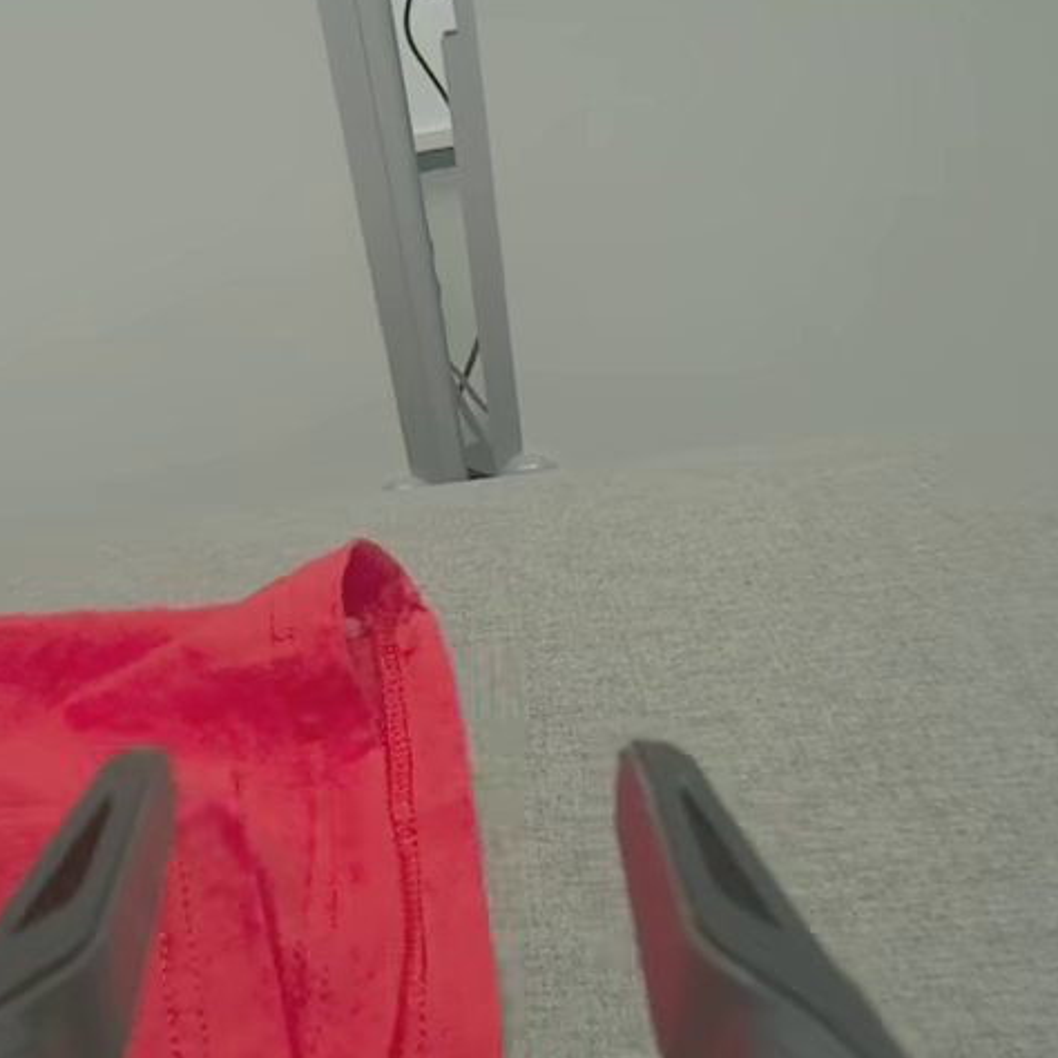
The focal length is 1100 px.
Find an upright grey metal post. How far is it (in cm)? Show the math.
Location: (402, 235)
Endpoints: (345, 139), (487, 119)
Size in the image = sqrt((487 - 345)^2 + (139 - 119)^2) = 143 px
Physical size ≈ 7.4 cm
Depth = focal length * physical size / size in the image = 1100 * 7.4 / 143 = 56.9 cm
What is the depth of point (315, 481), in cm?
67.2
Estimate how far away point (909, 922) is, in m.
0.173
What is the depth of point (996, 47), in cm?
52.0
